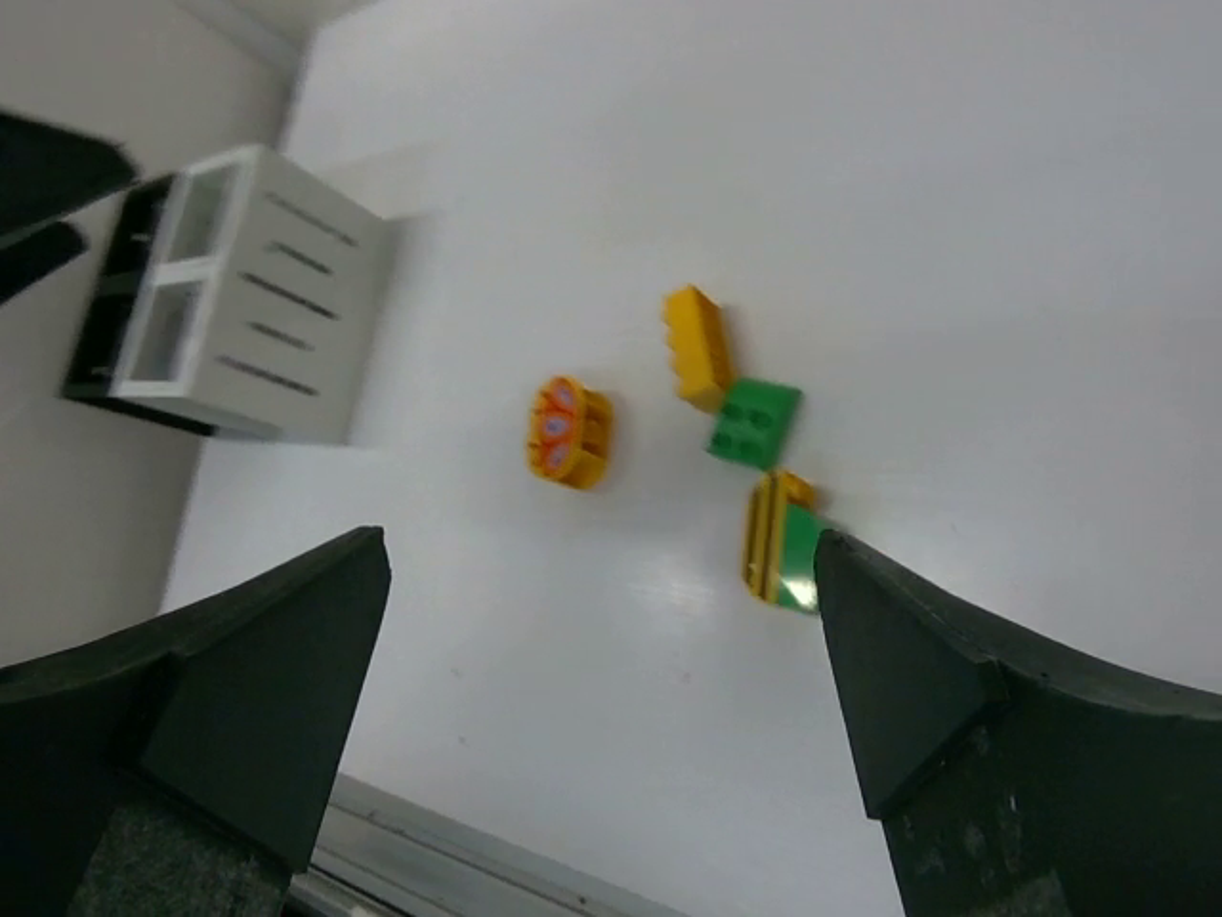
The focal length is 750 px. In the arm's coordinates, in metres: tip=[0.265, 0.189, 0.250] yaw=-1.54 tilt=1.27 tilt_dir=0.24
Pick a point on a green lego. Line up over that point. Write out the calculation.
Green lego: at (757, 409)
Spot straight below the gripper: (917, 639)
Error right in the image ≈ -0.058 m
Error up in the image ≈ 0.115 m
Image right, in the arm's axes = (cos(yaw), sin(yaw)) = (cos(-1.54), sin(-1.54)) = (0.031, -1.000)
Image up, in the arm's axes = (-sin(yaw), cos(yaw)) = (1.000, 0.031)
Move = error right × image right + error up × image up = -0.058 × (0.031, -1.000) + 0.115 × (1.000, 0.031) = (0.113, 0.062) m
Target = tip + move = (0.265, 0.189) + (0.113, 0.062) = (0.378, 0.251) m
Length of the move = √(0.113² + 0.062²) = 0.129 m
Lined up already (within 0.02 m)? 0.129 ≥ 0.02, so no
